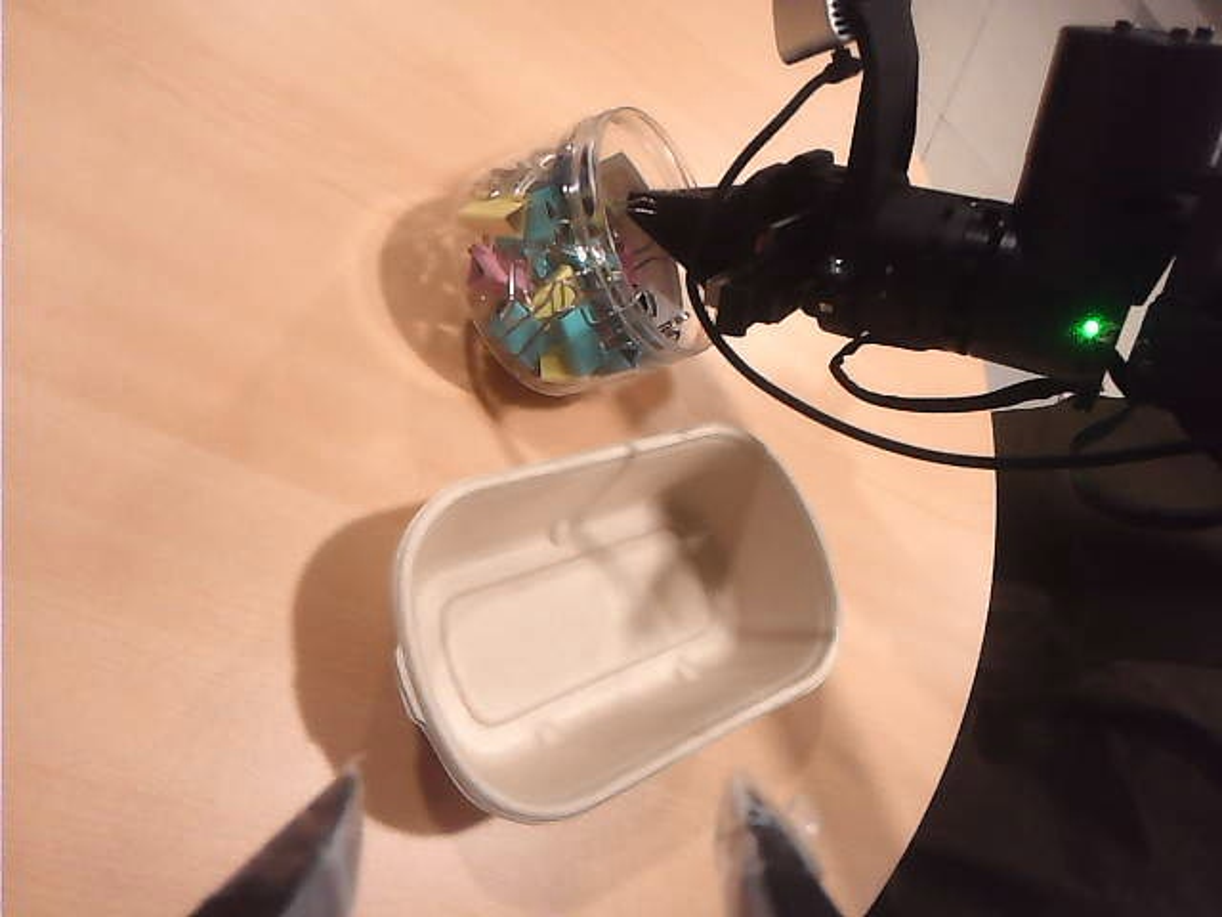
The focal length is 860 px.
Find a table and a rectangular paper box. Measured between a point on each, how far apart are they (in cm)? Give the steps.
Table: at (193, 287), depth ~ 31.6 cm
Rectangular paper box: at (575, 640), depth ~ 34.8 cm
Difference across the image ~ 19.2 cm
Depth difference = 34.8 - 31.6 = 3.2 cm
Distance = sqrt(difference across the image**2 + depth difference**2) = sqrt(19.2**2 + 3.2**2) = 19.5 cm
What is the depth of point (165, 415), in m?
0.30
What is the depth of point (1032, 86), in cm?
234.4
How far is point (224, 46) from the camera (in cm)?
35.4
